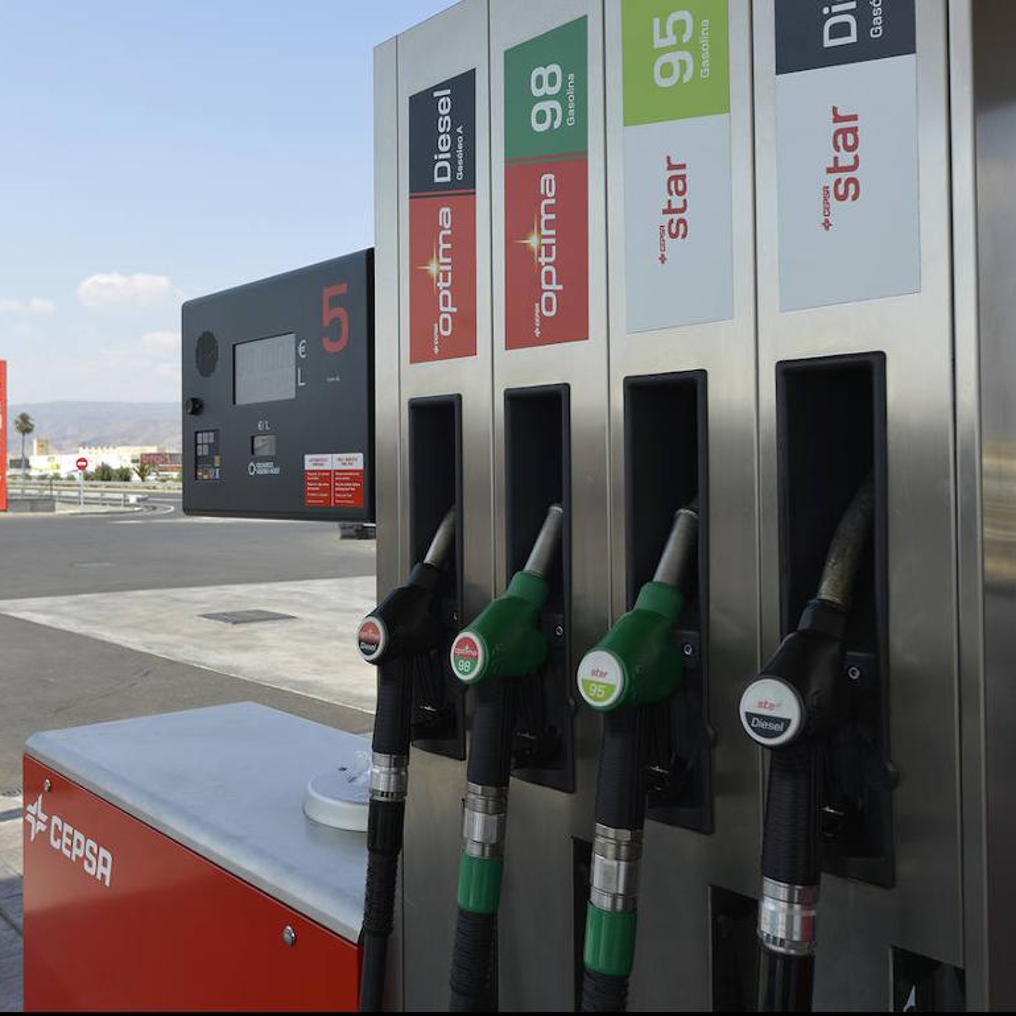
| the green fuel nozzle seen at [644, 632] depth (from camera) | 1.25 m |
